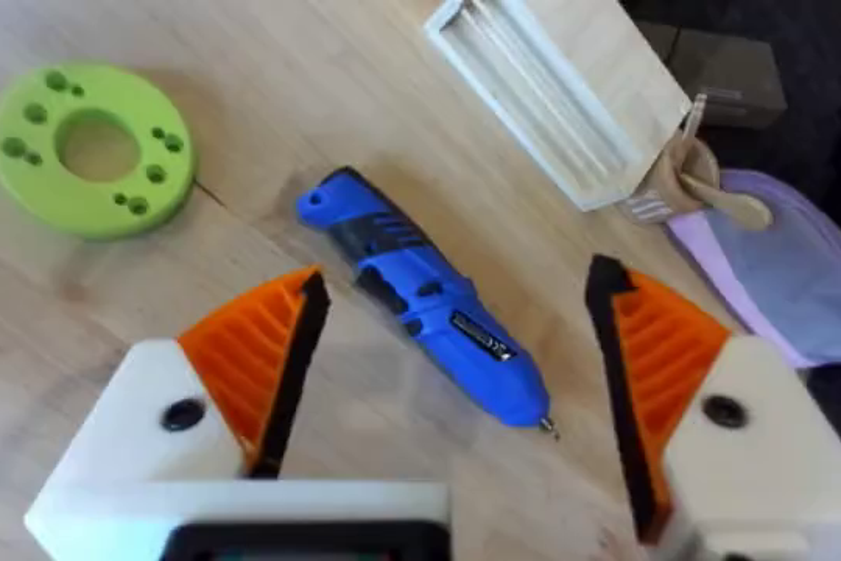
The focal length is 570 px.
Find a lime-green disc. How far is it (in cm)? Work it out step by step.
Location: (95, 209)
Opposite edges: (92, 64), (92, 237)
Size in the image = 237 - 64 = 173 px
Actual size ≈ 9.3 cm
Depth = focal length · actual size / size in the image = 570 · 9.3 / 173 = 30.6 cm
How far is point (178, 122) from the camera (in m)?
0.32
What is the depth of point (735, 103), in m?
1.76
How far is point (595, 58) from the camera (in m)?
0.43
